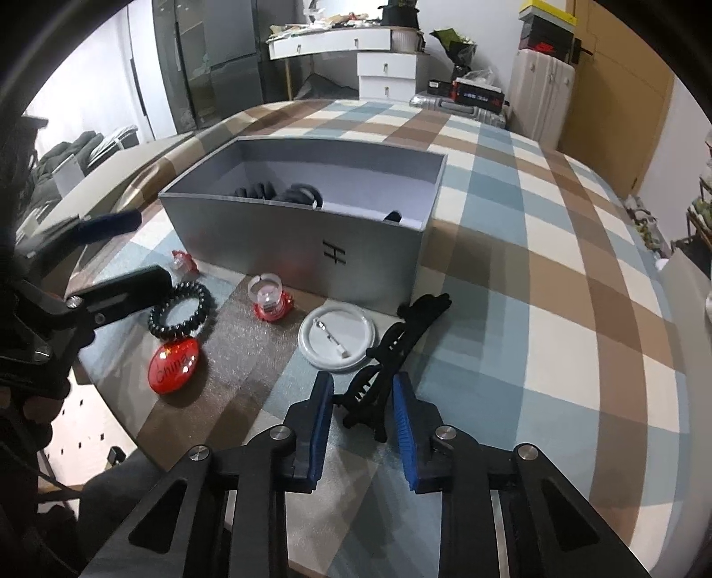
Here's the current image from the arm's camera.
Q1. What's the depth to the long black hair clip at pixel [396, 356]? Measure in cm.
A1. 13.8 centimeters

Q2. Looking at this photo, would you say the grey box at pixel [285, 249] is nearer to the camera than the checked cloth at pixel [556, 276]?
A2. Yes

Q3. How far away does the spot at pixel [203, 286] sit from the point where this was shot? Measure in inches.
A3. 6.6 inches

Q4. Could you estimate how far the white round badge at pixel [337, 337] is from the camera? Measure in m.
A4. 0.152 meters

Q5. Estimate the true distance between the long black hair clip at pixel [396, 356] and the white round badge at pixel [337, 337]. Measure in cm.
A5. 3.5 centimeters

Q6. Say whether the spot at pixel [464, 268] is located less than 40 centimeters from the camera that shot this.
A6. Yes

